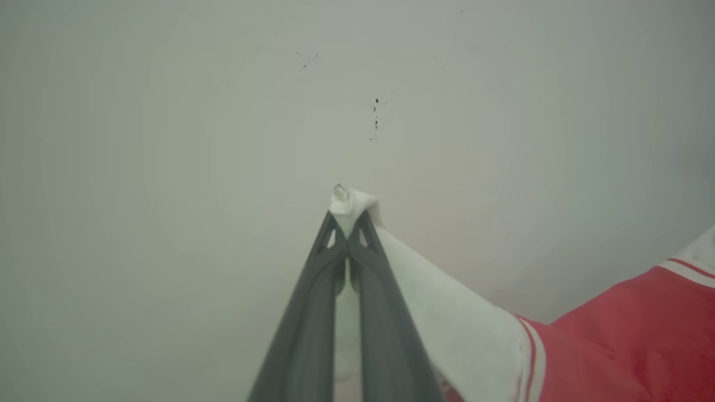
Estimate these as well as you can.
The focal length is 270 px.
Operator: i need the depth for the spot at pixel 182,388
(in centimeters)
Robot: Looks like 31.6 centimeters.
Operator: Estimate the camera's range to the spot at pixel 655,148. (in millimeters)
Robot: I'd say 450 millimeters.
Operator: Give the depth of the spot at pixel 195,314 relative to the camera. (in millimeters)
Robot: The depth is 309 millimeters.
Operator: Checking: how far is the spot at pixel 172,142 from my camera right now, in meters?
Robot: I'd say 0.282 meters.
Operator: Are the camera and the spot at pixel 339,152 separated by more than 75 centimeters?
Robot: Nope.
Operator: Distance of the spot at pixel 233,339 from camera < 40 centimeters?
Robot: Yep.
